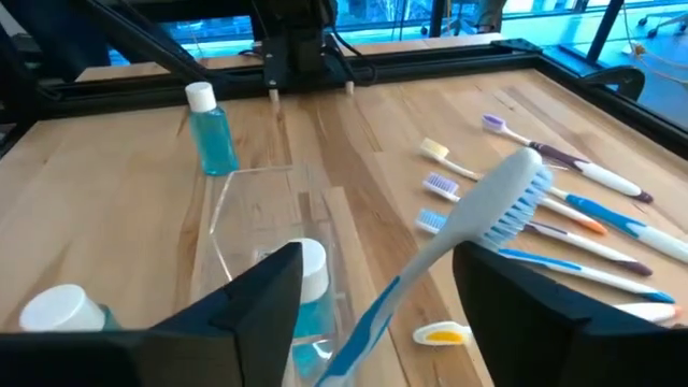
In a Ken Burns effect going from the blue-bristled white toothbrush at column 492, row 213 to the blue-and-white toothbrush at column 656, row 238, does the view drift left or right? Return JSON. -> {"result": "right"}
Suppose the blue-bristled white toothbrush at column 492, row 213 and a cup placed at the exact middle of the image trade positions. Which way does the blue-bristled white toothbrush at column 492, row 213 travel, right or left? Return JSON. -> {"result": "left"}
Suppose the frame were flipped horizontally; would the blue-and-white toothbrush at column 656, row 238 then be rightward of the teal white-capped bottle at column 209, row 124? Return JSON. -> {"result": "no"}
